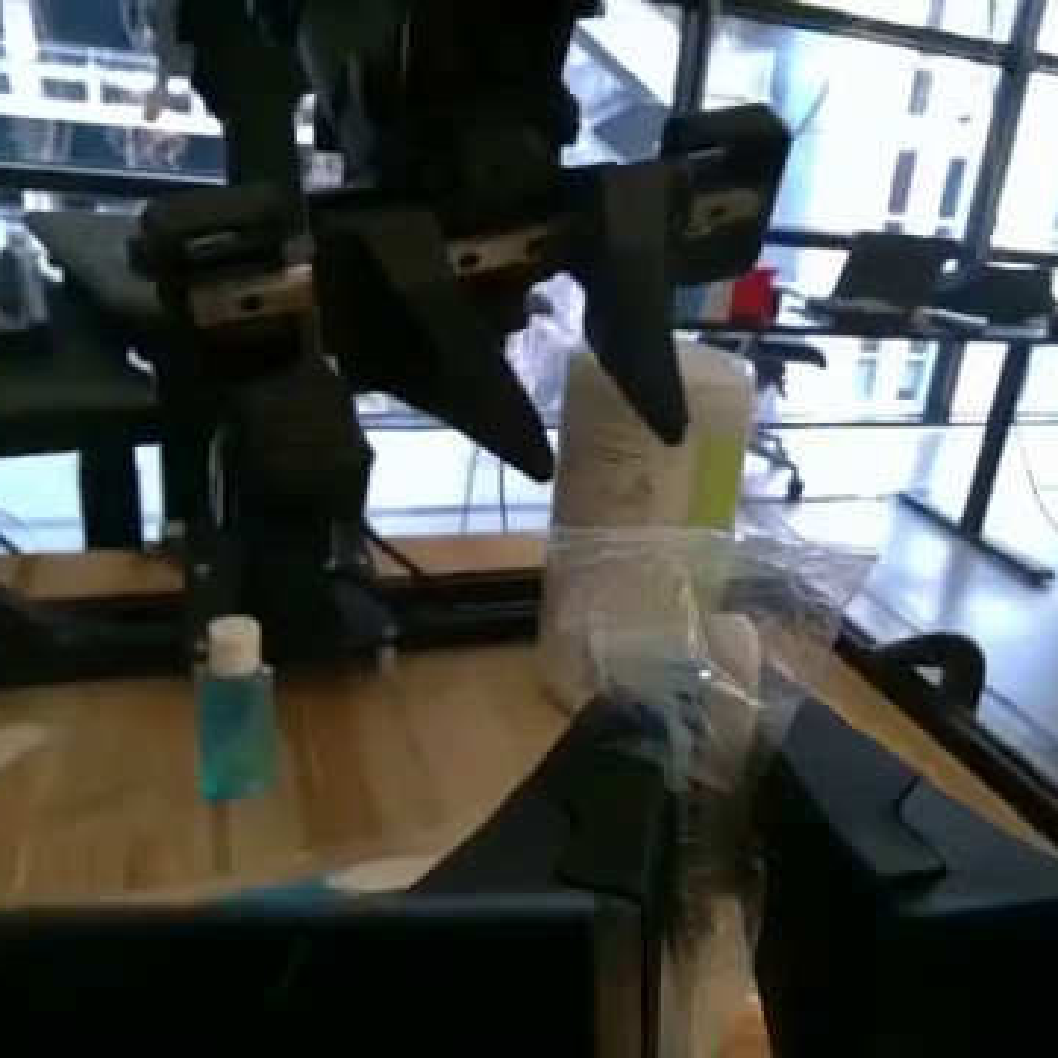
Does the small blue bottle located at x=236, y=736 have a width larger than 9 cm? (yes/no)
no
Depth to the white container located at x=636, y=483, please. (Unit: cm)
50.7
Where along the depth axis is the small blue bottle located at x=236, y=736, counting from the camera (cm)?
45.9
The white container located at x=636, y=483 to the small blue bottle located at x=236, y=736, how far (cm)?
23.6
